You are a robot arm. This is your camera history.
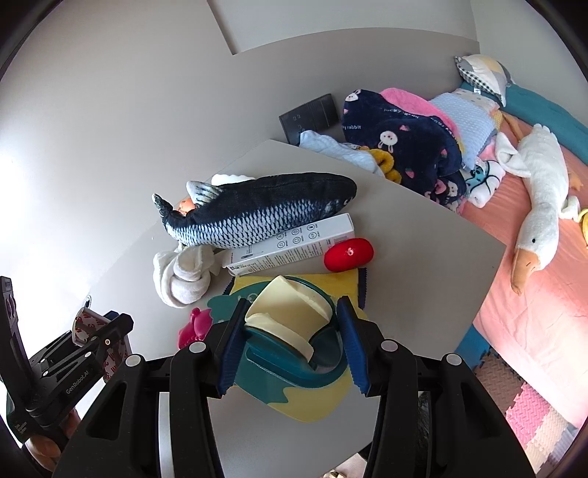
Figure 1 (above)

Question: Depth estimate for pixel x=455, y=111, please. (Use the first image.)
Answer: 0.542 metres.

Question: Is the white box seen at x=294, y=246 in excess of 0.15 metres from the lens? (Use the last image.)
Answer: Yes.

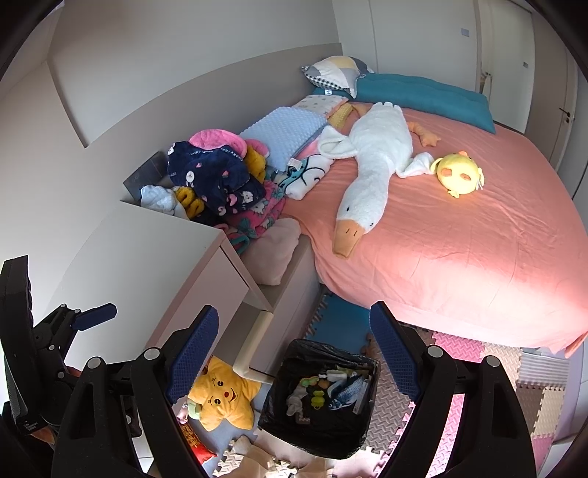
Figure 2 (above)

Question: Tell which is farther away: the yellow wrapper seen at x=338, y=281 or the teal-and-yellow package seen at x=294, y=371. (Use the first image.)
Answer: The yellow wrapper.

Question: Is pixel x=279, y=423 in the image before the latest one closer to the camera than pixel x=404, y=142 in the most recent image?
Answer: Yes.

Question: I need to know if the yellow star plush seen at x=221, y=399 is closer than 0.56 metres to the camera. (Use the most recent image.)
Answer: No.

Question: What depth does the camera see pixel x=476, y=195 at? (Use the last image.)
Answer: 0.661 metres.

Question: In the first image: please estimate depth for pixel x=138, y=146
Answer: 0.314 metres.

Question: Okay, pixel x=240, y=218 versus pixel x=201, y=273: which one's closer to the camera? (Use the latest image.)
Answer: Pixel x=201, y=273.

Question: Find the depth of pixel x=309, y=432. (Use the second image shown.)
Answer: 0.636 metres.

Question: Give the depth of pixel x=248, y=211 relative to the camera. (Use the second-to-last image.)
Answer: 0.207 metres.

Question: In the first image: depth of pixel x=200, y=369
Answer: 0.064 metres.

